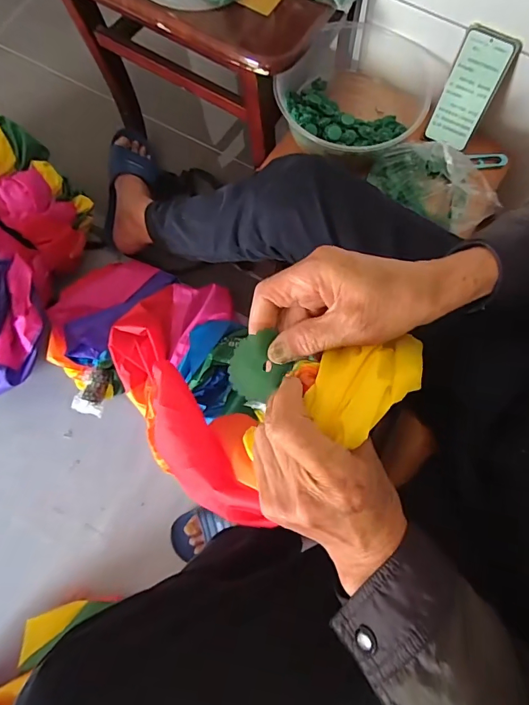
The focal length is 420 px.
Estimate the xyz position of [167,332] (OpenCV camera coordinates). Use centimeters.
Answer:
(-18.3, -4.3, 84.4)

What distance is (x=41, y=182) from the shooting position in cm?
75.8

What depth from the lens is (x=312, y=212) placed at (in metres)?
0.530

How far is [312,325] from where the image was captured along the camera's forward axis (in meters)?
0.285

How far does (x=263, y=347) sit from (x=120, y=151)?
794 millimetres

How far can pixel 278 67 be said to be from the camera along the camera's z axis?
54.5 centimetres

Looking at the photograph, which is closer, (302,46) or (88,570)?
(302,46)

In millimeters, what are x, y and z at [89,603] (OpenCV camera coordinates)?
(-290, 426, 776)

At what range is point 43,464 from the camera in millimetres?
873

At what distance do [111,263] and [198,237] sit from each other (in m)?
0.309

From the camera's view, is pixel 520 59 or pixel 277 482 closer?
pixel 277 482

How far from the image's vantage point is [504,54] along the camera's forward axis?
0.538 meters

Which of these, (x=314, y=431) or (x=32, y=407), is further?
(x=32, y=407)

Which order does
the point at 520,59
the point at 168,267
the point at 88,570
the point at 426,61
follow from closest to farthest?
the point at 520,59, the point at 426,61, the point at 88,570, the point at 168,267

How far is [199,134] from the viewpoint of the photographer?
132.6 cm

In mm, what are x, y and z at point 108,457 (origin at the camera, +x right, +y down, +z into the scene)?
(-296, 201, 866)

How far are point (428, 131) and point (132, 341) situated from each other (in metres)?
0.644

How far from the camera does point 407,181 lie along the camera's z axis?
572mm

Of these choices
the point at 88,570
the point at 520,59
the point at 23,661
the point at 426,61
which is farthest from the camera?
the point at 88,570

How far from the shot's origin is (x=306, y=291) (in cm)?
27.9

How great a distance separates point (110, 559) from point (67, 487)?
159mm

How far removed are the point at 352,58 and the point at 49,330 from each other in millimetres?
728

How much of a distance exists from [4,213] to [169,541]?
64.2 centimetres
